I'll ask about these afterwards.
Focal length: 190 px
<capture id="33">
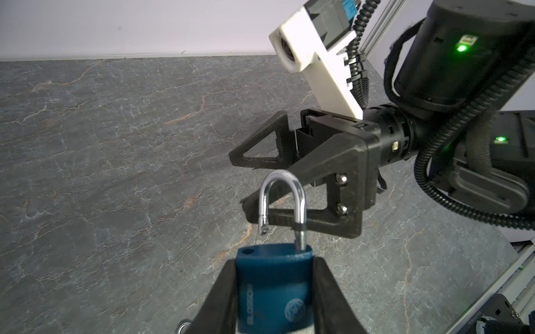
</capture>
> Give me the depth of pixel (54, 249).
10.2 inches
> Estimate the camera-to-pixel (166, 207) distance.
12.4 inches
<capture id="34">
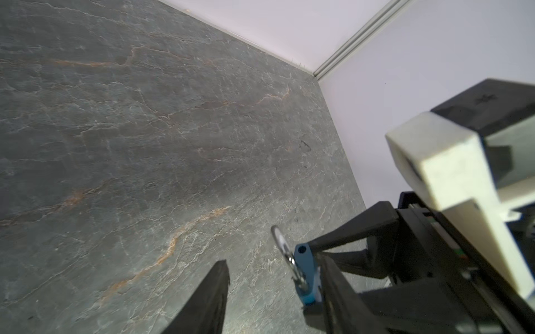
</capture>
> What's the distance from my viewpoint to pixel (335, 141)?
26.2 inches
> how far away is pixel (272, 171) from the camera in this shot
16.2 inches
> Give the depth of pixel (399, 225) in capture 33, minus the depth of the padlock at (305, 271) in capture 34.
10.8 inches
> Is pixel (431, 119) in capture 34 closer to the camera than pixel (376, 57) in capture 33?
yes
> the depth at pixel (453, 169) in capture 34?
2.8 inches
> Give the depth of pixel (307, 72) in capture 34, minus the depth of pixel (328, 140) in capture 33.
23.8 inches
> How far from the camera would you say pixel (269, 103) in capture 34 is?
19.4 inches
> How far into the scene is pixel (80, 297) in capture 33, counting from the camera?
9.6 inches
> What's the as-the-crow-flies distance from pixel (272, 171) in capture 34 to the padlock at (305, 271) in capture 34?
11.2 inches
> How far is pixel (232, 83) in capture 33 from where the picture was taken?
18.9 inches
